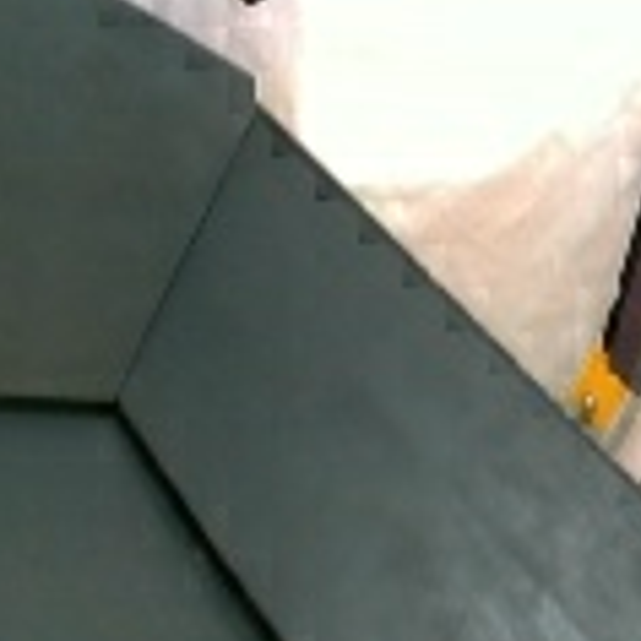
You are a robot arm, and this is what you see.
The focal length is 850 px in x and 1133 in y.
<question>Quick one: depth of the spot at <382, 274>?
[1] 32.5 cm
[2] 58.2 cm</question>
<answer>2</answer>
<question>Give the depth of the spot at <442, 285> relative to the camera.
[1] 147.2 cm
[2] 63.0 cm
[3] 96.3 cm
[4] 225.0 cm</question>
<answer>2</answer>
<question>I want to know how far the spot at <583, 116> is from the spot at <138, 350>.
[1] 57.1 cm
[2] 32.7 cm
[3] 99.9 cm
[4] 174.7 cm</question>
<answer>2</answer>
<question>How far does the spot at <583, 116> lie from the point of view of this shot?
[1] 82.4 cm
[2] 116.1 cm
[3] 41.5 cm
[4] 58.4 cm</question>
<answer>4</answer>
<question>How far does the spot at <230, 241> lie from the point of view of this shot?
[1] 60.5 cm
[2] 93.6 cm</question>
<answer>1</answer>
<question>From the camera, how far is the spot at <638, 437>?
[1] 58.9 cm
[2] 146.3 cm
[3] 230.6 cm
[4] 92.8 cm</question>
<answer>1</answer>
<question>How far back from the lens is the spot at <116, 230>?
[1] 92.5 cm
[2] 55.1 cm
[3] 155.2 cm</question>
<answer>2</answer>
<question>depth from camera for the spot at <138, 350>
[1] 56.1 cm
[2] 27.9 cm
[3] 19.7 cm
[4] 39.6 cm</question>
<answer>1</answer>
